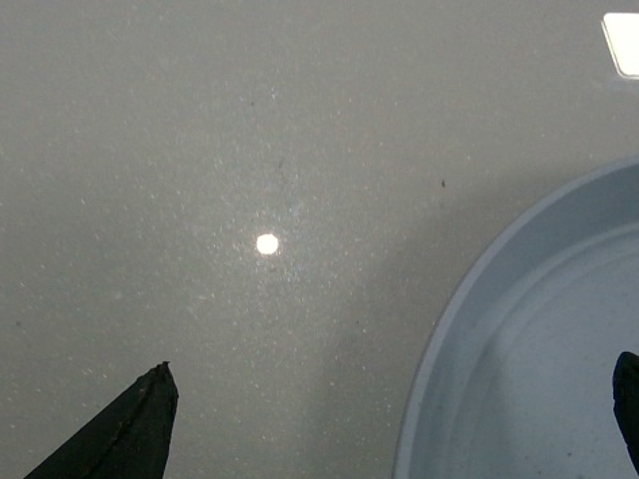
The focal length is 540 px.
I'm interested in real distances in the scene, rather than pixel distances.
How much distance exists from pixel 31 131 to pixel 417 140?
0.122 metres

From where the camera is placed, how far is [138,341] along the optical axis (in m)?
0.139

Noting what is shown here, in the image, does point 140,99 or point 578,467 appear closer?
point 578,467

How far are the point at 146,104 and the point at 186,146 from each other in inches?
0.88

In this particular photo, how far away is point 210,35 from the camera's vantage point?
19.3 cm

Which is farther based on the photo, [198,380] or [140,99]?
[140,99]

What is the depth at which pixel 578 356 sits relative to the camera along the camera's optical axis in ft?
0.452

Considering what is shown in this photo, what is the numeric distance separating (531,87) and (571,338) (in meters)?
0.090

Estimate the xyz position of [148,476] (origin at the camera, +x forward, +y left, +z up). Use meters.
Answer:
(0.090, 0.028, -0.040)

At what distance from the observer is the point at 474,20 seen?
0.200m

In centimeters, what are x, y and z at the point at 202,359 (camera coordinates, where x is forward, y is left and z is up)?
(13.7, 3.0, -3.0)

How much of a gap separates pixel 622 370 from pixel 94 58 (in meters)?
0.182

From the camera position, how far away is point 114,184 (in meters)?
0.162

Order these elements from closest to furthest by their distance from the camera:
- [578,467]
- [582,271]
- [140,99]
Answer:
[578,467] < [582,271] < [140,99]

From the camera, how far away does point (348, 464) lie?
0.410 feet

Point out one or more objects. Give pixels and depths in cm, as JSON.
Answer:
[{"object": "plate", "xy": [547, 361], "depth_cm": 13.7}, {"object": "counter", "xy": [237, 117], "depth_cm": 17.5}]

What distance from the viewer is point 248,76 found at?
0.603 ft

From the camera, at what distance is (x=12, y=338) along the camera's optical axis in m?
0.140
